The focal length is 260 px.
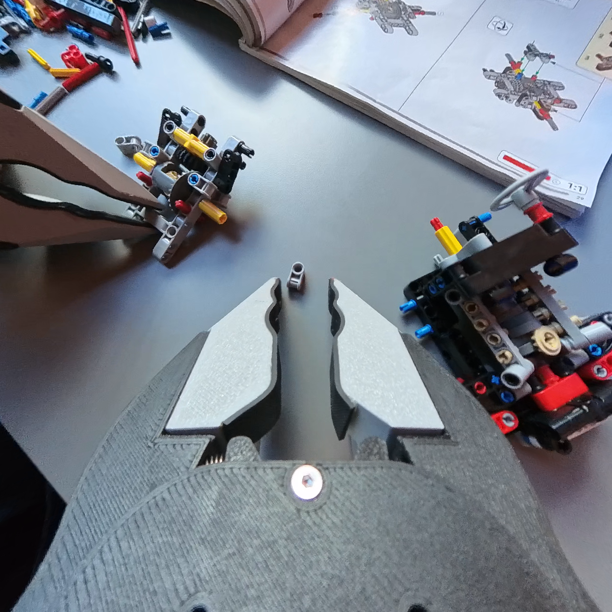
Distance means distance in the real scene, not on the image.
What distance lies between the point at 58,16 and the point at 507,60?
1.159 feet

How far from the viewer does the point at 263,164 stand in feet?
0.584

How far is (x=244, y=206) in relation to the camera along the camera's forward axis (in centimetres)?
17.0

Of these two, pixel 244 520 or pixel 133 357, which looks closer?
pixel 244 520

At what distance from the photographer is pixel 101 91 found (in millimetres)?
197

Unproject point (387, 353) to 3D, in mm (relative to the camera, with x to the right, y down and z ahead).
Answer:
(27, 16, 86)

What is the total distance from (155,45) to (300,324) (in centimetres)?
25.7

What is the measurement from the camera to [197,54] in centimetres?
20.4

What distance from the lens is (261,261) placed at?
0.160 m

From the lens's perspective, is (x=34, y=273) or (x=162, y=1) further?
(x=162, y=1)

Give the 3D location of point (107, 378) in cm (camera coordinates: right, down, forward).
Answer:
(-11.1, 4.1, 14.4)

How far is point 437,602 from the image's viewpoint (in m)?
0.037

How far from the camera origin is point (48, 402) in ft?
0.464

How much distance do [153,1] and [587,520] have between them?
0.460 meters

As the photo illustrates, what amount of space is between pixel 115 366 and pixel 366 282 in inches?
6.02

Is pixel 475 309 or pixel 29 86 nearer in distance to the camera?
pixel 475 309

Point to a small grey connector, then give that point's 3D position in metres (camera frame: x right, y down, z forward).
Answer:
(296,275), at (-0.006, -0.018, 0.151)

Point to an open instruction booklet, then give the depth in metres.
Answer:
(447, 66), 0.190 metres

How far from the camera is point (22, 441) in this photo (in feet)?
0.449
